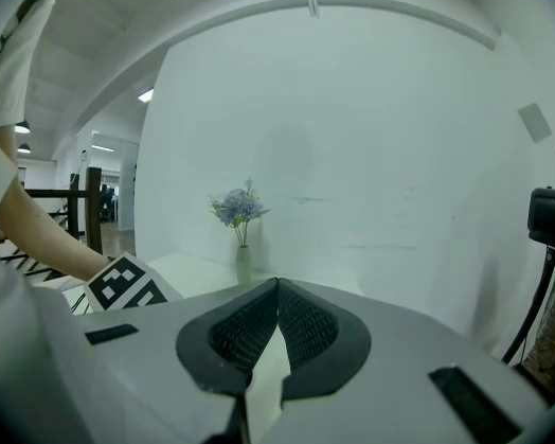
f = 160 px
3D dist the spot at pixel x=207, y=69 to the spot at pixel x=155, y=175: 23.9 inches
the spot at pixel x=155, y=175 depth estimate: 27.2 inches
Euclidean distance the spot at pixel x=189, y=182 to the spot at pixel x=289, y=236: 19.2 inches
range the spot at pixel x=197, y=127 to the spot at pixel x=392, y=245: 35.6 inches
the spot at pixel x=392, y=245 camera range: 18.6 inches
